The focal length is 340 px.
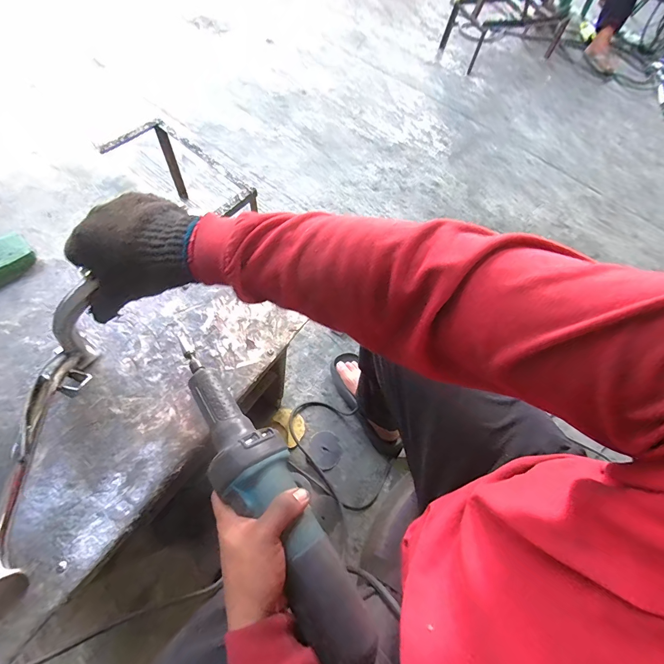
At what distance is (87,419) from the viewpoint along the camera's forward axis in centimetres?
46.1

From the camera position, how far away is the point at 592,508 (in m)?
0.227

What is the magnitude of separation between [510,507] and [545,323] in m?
0.206

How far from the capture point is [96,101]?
1.343 m

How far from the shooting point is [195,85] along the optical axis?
1436mm

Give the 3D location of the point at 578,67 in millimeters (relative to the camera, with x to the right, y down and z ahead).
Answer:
(1314, -1407, 1827)

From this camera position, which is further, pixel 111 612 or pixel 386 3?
pixel 386 3

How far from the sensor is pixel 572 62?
185.8cm

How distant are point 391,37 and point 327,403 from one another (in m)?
1.955

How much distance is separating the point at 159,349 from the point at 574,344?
507mm

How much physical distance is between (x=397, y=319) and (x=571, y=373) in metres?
0.120

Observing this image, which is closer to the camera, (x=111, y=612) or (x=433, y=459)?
(x=433, y=459)

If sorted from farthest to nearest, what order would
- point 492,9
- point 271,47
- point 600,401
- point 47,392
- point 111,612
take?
point 492,9 → point 271,47 → point 111,612 → point 47,392 → point 600,401

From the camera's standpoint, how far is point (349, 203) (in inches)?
50.39

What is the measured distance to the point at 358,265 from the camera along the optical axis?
0.871 feet

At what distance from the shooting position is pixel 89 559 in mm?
401

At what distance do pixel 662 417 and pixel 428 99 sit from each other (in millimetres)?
1841

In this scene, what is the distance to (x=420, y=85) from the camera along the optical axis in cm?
163.8

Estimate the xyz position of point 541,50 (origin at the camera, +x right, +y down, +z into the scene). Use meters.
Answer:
(1.131, -1.514, 1.849)

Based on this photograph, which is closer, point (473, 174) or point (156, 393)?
point (156, 393)

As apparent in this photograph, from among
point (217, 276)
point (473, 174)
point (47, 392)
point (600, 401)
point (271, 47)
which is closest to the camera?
point (600, 401)

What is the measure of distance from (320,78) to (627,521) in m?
1.901

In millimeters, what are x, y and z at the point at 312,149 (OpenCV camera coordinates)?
(-79, -730, 1373)
